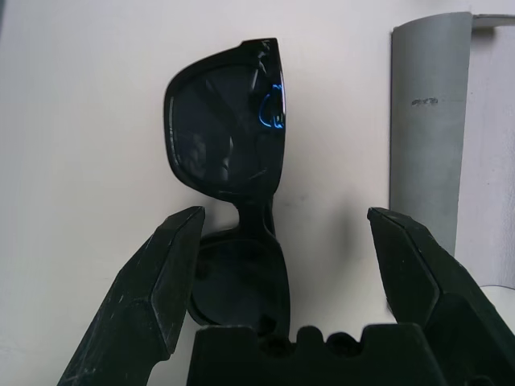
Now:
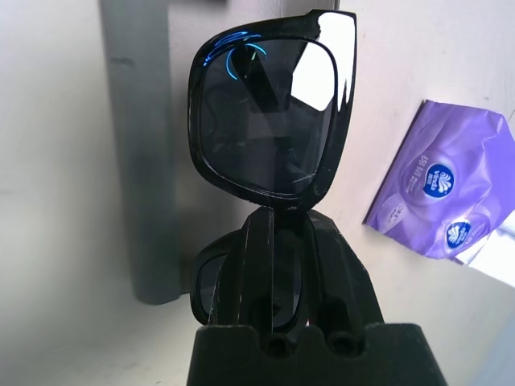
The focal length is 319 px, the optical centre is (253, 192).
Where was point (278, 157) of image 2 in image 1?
moved
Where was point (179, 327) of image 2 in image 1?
hidden
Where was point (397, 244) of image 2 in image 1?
out of view
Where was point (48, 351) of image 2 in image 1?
hidden
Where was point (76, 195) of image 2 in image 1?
[358, 220]
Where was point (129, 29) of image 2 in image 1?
[436, 74]
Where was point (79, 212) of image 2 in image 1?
[358, 236]
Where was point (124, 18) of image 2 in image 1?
[432, 66]
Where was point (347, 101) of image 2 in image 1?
moved
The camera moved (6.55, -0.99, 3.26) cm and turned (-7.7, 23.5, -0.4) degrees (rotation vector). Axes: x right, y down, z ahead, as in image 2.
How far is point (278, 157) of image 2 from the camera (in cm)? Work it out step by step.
Same point in image 1: it moved, so can't triangulate
Estimated depth: about 11.2 cm
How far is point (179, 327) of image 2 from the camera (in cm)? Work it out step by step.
Same point in image 1: hidden, so can't triangulate
Estimated depth: about 21.1 cm
